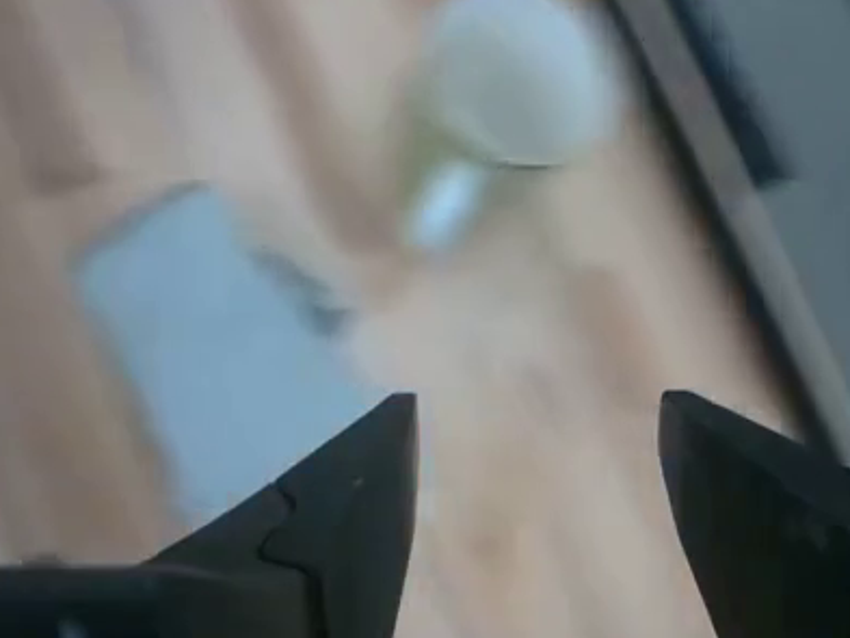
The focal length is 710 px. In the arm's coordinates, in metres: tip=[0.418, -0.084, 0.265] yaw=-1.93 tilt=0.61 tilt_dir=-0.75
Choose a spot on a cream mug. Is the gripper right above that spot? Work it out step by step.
Cream mug: pixel (513, 70)
Where the gripper would land: (354, 431)
Gap right in the picture ≈ 0.054 m
Gap up in the picture ≈ 0.159 m
Picture right, in the arm's axes = (cos(yaw), sin(yaw)) = (cos(-1.93), sin(-1.93)) = (-0.352, -0.936)
Picture up, in the arm's axes = (-sin(yaw), cos(yaw)) = (0.936, -0.352)
Move = gap right × picture right + gap up × picture up = 0.054 × (-0.352, -0.936) + 0.159 × (0.936, -0.352) = (0.130, -0.107) m
New position = tip + move = (0.418, -0.084) + (0.130, -0.107) = (0.548, -0.191) m
Length of the move = √(0.130² + (-0.107)²) = 0.168 m
Lined up (within 0.02 m)? 0.168 ≥ 0.02, so no
